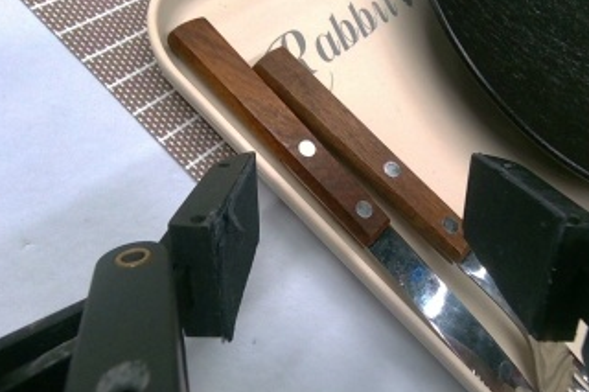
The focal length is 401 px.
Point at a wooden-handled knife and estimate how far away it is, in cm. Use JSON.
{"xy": [271, 127], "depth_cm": 13.3}
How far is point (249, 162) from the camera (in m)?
0.092
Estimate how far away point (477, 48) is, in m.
0.172
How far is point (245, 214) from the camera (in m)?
0.086
